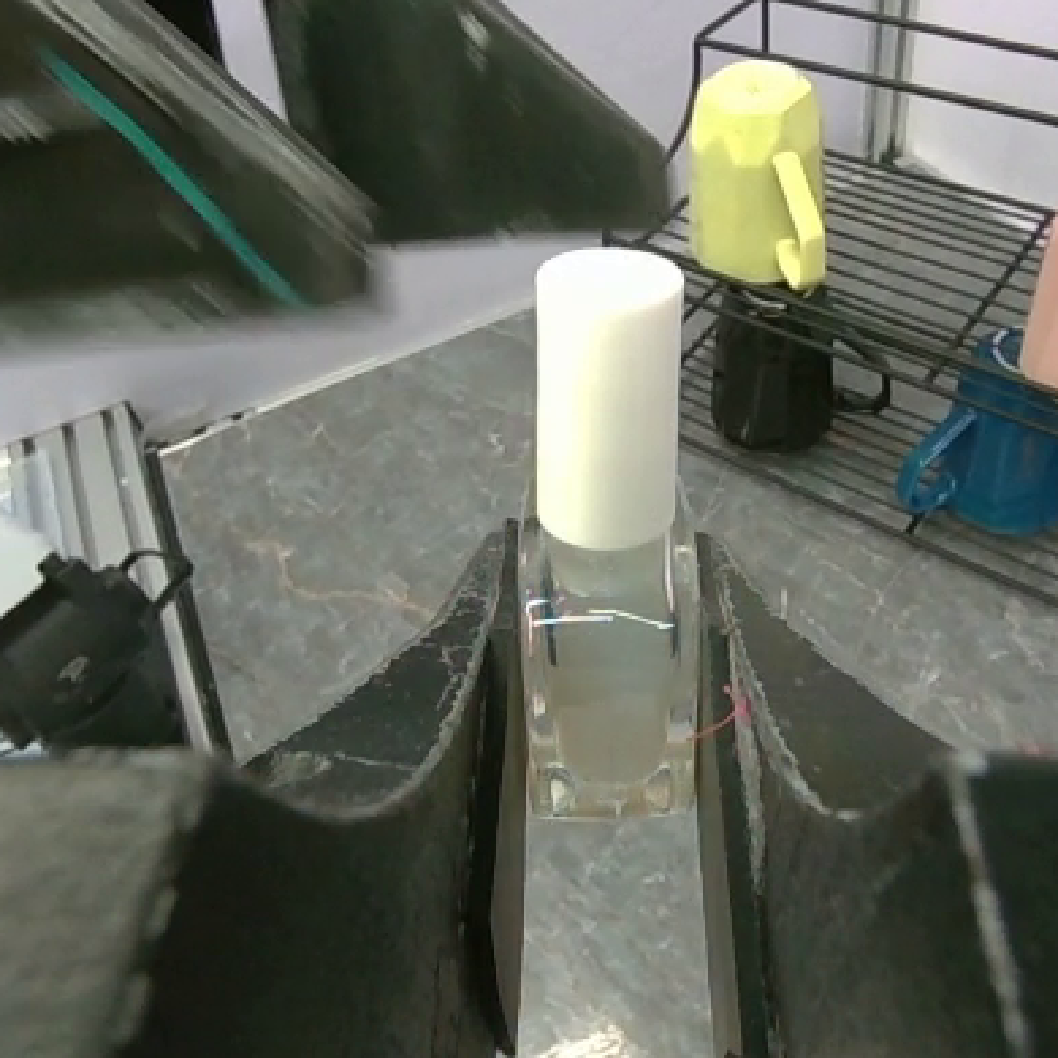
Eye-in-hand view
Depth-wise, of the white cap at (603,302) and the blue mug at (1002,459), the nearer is the white cap.
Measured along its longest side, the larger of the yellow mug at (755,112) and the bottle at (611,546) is the yellow mug.
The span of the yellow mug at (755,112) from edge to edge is 7.5 centimetres.
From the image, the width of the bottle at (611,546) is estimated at 1.9 centimetres.
